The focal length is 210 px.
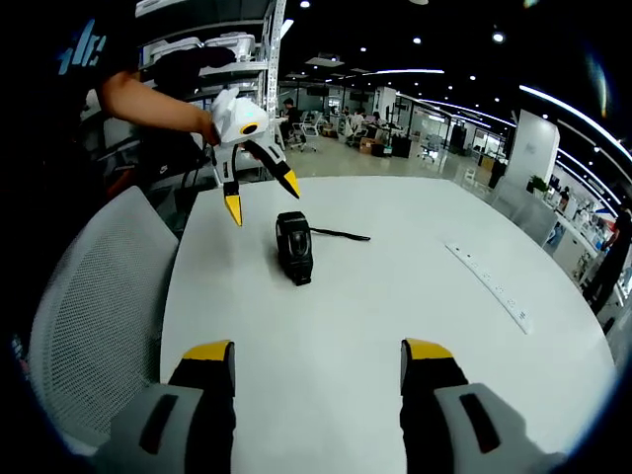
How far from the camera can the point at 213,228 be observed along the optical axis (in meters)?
0.418

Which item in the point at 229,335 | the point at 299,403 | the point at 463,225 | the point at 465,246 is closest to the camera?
the point at 299,403

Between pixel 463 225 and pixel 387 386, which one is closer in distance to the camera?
pixel 387 386

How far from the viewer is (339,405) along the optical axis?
0.574 ft

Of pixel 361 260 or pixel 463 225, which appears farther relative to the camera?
pixel 463 225

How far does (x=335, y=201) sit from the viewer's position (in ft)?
1.813

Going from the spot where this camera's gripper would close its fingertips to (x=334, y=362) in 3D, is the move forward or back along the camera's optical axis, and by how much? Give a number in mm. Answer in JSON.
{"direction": "forward", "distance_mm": 93}

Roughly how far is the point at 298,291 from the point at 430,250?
29.7cm

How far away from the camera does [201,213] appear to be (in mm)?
468

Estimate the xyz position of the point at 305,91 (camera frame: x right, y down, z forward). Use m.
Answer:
(-0.395, -4.348, 4.891)

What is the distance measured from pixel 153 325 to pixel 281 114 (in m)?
5.111

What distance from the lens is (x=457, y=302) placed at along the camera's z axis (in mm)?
296

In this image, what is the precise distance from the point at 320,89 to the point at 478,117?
15.271ft

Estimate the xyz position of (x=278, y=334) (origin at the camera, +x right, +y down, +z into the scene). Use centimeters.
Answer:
(-5.1, 11.7, 24.4)

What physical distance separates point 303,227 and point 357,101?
639.3 cm

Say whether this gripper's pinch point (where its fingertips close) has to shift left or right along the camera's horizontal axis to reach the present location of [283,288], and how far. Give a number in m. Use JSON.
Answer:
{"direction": "left", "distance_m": 0.057}

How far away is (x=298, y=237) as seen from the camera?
0.968ft

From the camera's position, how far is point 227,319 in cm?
25.1

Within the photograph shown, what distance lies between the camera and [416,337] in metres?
0.247

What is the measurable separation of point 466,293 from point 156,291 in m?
0.553

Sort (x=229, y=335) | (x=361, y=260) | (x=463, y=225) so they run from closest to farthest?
(x=229, y=335), (x=361, y=260), (x=463, y=225)

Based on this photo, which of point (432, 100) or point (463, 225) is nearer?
point (463, 225)

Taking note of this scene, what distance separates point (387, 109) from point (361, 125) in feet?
3.510

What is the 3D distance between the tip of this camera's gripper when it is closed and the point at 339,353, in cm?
12.9

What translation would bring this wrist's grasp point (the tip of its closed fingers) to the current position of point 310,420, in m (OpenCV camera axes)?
(-0.013, 0.124, 0.034)

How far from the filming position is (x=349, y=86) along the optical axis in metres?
4.827

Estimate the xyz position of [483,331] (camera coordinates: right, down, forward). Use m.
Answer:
(0.272, 0.148, 0.244)
